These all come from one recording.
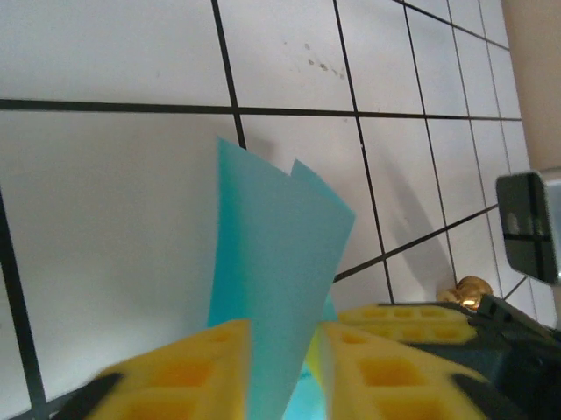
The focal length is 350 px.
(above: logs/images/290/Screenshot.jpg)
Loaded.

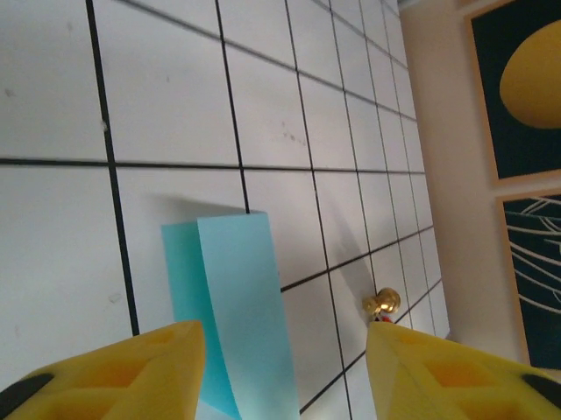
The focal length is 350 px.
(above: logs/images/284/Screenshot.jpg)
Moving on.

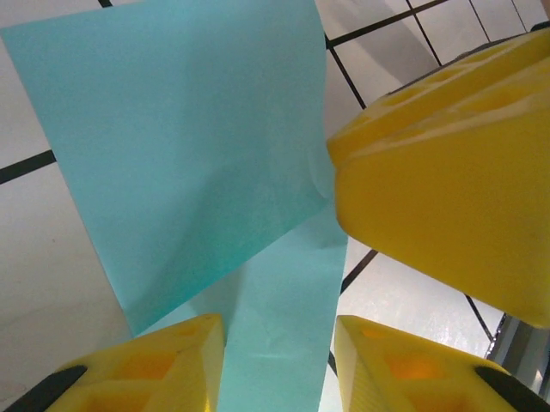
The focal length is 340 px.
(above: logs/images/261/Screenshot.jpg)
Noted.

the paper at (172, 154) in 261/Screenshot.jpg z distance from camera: 12.2 centimetres
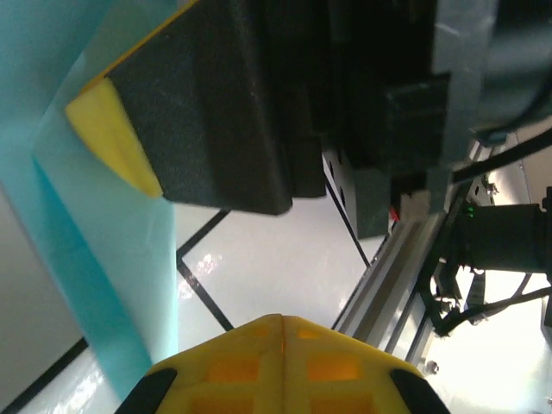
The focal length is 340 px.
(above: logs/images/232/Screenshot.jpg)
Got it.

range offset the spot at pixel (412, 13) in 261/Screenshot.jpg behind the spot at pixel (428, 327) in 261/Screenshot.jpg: 5.8 centimetres
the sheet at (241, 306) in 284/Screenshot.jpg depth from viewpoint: 24.5 centimetres
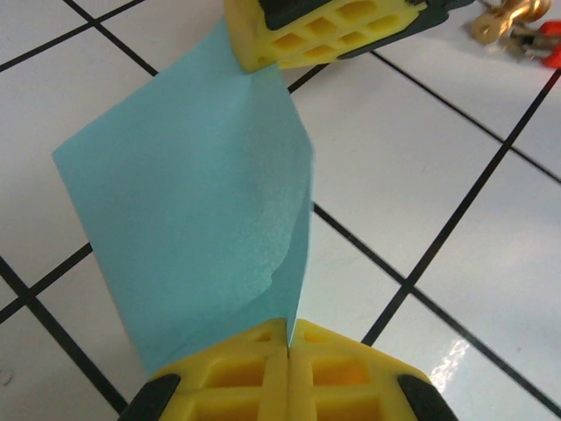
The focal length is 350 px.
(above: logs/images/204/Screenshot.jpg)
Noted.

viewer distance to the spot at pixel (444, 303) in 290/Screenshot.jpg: 16.1 centimetres
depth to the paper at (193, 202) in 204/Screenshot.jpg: 14.3 centimetres
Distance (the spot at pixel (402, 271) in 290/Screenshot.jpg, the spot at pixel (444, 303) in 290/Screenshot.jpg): 9.4 centimetres
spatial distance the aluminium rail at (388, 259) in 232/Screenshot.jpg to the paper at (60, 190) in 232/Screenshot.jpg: 21.1 centimetres
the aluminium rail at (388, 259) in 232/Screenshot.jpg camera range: 24.9 centimetres
